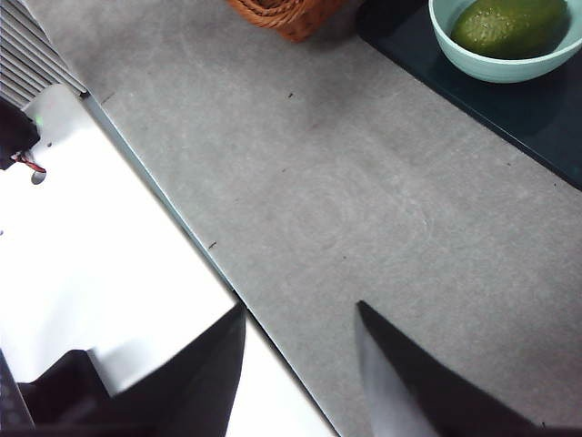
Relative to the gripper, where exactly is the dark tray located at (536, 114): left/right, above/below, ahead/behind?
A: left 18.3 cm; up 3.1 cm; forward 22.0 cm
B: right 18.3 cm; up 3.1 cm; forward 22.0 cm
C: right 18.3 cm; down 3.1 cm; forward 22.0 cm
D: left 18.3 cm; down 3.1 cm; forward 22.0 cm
B: right 18.3 cm; up 3.1 cm; forward 22.0 cm

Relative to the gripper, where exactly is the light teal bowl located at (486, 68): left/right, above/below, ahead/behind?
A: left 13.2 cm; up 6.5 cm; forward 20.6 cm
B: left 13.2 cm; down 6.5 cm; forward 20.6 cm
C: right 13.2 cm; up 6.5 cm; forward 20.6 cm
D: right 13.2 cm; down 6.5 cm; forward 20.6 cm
C: right 13.2 cm; up 6.5 cm; forward 20.6 cm

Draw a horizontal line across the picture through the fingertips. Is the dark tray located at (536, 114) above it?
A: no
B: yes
B: yes

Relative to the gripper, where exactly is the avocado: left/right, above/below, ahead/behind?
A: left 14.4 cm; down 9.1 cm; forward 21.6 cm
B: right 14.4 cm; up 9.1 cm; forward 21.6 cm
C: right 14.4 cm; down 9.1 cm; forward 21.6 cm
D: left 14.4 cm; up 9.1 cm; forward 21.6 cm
B: right 14.4 cm; up 9.1 cm; forward 21.6 cm

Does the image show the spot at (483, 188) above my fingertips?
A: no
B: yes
B: yes

